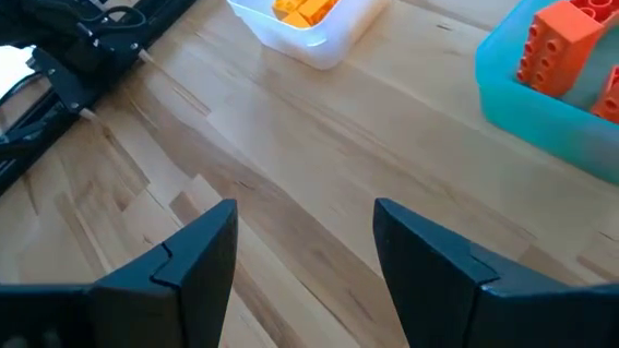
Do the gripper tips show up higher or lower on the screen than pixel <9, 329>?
higher
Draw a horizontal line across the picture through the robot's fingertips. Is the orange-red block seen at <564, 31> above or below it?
above
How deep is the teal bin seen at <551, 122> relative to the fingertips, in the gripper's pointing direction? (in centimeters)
11.4 centimeters
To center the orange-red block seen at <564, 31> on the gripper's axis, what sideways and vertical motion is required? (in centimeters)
right by 16.6 centimeters / up by 5.0 centimeters
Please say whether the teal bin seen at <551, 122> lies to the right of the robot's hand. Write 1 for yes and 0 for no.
1
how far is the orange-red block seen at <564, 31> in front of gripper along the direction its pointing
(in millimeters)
133 millimeters
